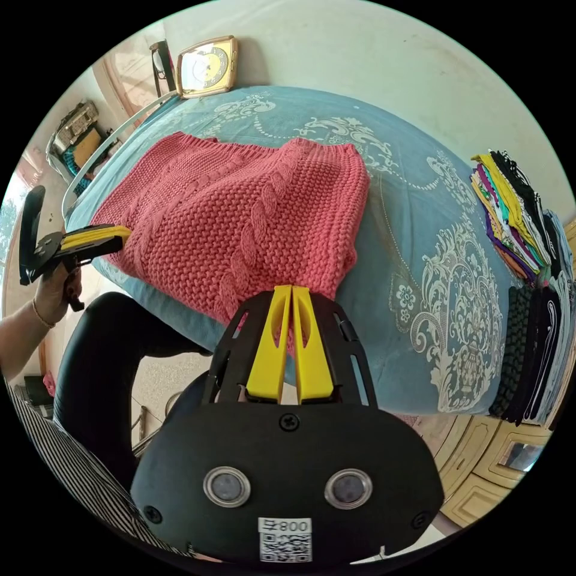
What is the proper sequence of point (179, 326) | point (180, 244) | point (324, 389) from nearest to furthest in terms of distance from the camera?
point (324, 389) < point (180, 244) < point (179, 326)

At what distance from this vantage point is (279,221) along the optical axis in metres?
0.185

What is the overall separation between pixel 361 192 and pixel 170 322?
13.64 inches

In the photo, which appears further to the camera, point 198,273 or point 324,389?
point 198,273

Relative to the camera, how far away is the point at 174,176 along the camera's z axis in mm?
218

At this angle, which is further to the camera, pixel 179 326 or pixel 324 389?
pixel 179 326

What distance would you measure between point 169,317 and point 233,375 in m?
0.219

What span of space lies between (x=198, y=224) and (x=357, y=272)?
8.62 inches

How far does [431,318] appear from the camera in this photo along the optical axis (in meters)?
0.218

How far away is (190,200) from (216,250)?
9.2 cm

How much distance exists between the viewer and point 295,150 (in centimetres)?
21.3

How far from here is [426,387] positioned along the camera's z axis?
0.191m

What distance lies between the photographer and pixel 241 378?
0.063m

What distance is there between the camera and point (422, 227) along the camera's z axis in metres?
0.258

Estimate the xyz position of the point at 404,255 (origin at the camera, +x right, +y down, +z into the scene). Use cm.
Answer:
(19.3, -6.4, 24.2)

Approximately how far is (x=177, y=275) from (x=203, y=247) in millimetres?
43

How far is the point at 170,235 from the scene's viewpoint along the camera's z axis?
0.533 ft

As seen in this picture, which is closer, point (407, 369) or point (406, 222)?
point (407, 369)

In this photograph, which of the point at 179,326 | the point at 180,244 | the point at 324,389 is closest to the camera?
the point at 324,389

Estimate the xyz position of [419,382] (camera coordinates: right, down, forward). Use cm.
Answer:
(20.1, 13.9, 19.3)

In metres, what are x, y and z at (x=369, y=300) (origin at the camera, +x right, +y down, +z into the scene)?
(0.112, 0.011, 0.222)

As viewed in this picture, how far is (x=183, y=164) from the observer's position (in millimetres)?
234

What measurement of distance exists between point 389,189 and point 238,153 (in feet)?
1.056
